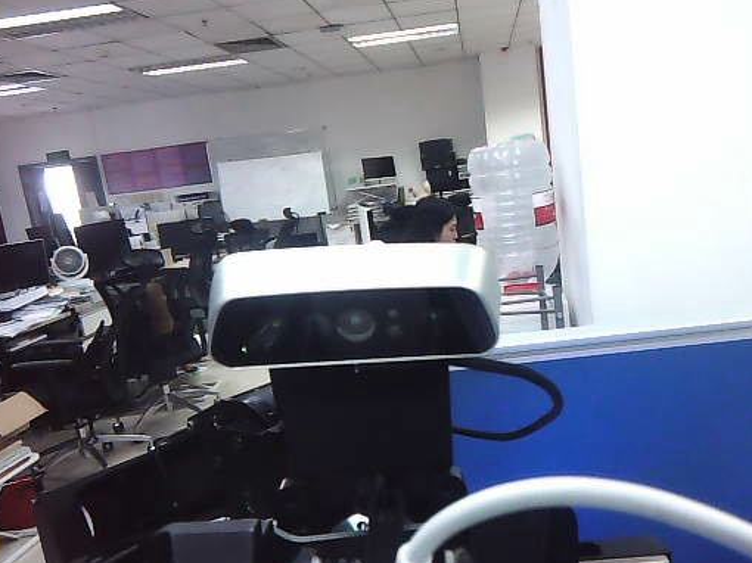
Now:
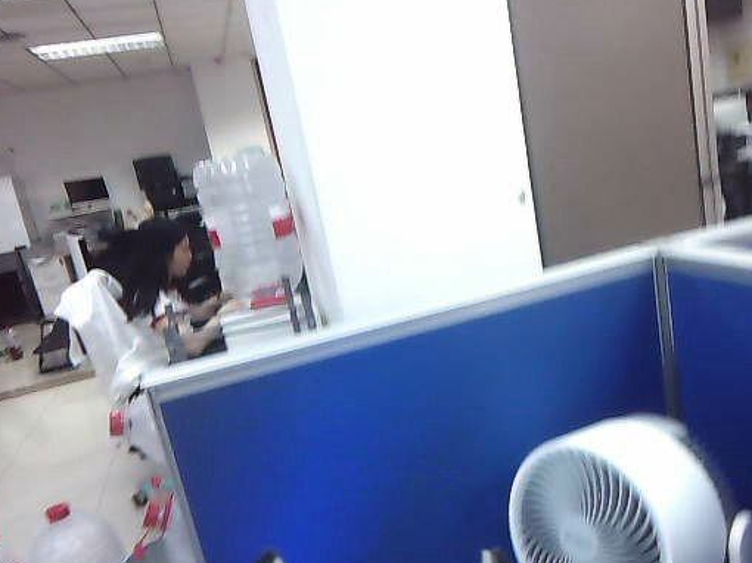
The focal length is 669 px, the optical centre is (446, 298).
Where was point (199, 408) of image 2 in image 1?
hidden
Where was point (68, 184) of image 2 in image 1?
[364, 161]
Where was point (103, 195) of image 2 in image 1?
[391, 172]
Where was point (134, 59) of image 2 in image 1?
[431, 47]
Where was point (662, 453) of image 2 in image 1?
out of view
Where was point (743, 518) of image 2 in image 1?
out of view
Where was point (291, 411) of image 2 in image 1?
[526, 409]
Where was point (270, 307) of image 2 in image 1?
[522, 293]
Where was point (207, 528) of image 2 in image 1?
hidden
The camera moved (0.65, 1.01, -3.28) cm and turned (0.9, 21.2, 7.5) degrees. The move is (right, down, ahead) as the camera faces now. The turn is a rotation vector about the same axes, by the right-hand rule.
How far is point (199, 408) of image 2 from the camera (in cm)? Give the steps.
Match in image 1: hidden, so can't triangulate
Depth ≈ 62.4 cm
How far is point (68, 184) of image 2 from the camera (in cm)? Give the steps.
Match in image 1: (364, 161)
Lens distortion: small
With the camera's turn undone = (364, 161) rotated by (-0.9, -21.2, -7.5) degrees = (69, 186)
Parallax in y = 186 - 184 = 2 px, too small to triangulate
Depth ≈ 525.7 cm
